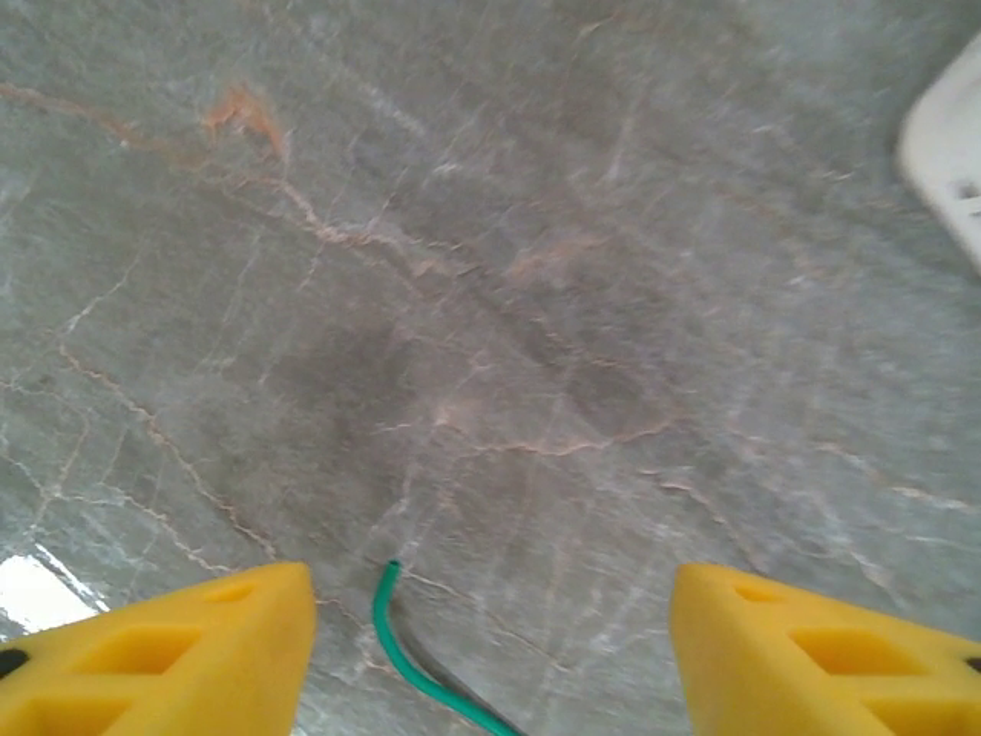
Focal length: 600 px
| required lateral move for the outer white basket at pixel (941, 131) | Right. |
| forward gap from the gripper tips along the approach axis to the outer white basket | 0.091 m. |
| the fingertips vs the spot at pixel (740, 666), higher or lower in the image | Higher. |
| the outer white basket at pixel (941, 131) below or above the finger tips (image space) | Above. |
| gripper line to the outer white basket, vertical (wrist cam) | Up by 0.061 m. |
